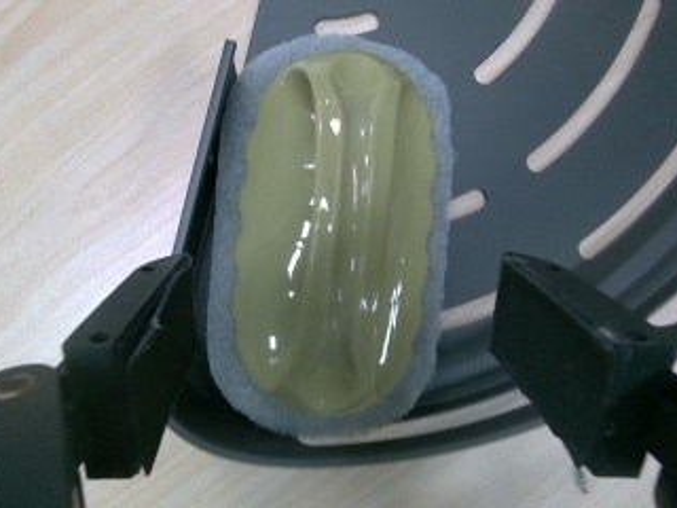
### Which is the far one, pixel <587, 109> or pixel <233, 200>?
pixel <587, 109>

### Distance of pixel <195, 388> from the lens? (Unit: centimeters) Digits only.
16.3

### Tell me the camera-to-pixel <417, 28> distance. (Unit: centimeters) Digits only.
18.3

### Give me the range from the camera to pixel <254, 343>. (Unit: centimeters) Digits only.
14.2

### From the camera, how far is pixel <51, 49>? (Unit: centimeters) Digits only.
16.6

